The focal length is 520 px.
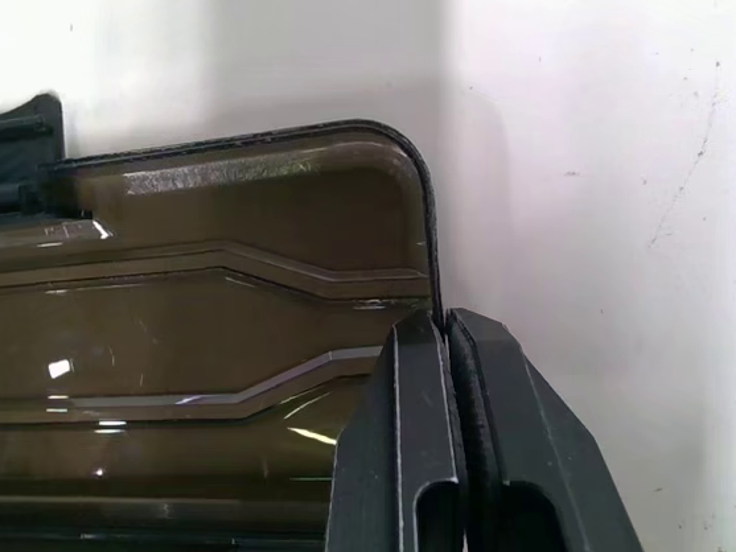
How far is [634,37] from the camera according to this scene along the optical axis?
100 millimetres

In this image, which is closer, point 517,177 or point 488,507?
point 488,507

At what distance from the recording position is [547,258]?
10.5 cm

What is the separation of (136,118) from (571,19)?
95mm

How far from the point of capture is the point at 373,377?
0.074 metres

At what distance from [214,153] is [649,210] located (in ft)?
0.287

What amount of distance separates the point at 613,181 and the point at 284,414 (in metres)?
0.082

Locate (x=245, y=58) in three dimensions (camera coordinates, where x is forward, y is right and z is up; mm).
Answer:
(112, -27, 47)

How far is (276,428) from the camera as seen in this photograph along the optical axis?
11.0 centimetres

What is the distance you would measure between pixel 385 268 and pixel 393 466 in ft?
0.165

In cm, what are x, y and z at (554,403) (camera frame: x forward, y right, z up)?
(6.7, 2.4, -1.7)

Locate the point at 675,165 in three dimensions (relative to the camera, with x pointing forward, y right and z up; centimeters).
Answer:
(10.1, 6.0, 2.1)

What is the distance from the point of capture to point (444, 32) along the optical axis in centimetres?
10.6

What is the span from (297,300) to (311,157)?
2.9cm

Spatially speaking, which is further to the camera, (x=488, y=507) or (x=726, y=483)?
(x=726, y=483)

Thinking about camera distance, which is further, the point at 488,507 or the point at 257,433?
the point at 257,433

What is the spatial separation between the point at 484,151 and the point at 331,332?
0.048m

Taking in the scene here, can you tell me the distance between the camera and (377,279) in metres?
0.105

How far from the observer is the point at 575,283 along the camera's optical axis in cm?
10.5

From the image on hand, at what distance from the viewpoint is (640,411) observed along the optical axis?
0.104 metres

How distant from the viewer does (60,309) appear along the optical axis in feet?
0.386
